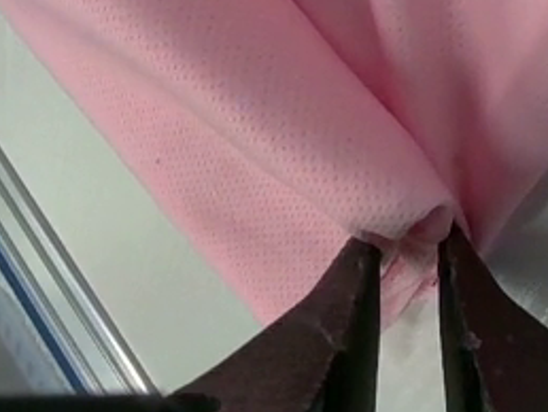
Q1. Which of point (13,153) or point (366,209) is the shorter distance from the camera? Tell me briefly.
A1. Should be point (366,209).

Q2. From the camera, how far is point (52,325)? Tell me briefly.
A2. Its depth is about 38.0 cm.

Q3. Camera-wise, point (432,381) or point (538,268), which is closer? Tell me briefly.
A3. Point (538,268) is closer.

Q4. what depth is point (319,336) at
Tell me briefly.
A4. 9.7 cm or so.

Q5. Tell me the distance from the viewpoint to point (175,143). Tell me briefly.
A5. Point (175,143) sits about 17.9 cm away.

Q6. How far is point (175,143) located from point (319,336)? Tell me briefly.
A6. Roughly 9.1 cm.

